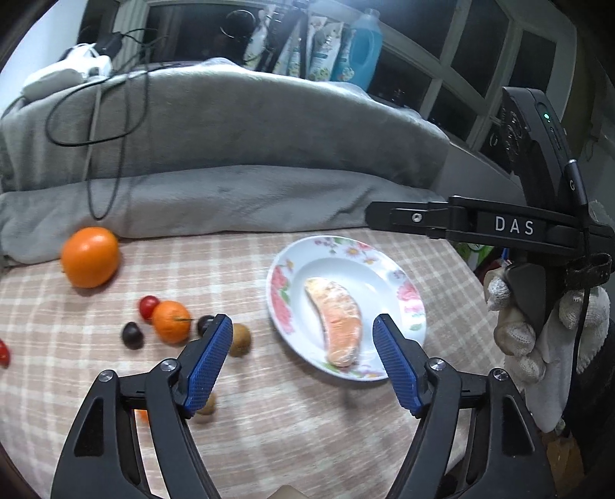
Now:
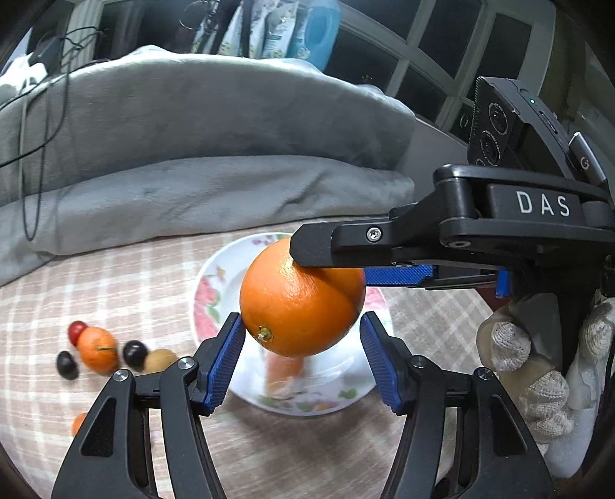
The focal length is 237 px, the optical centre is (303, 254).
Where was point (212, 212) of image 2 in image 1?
[276, 214]
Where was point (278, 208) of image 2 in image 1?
[331, 216]
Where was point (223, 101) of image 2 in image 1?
[291, 119]
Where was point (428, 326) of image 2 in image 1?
[453, 326]
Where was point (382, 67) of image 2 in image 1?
[417, 86]
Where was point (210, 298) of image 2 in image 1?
[281, 284]
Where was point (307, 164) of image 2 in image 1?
[357, 179]
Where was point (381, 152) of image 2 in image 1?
[419, 172]
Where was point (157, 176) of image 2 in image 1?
[231, 178]
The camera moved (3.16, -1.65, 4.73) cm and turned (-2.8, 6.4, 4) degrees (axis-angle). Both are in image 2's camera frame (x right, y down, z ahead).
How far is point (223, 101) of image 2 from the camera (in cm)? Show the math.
In image 1: (291, 119)
Lens distortion: too large to triangulate
Depth by eye ≈ 21.5 cm
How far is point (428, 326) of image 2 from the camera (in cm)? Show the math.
In image 1: (453, 326)
Lens distortion: too large to triangulate
Depth by eye ≈ 25.9 cm
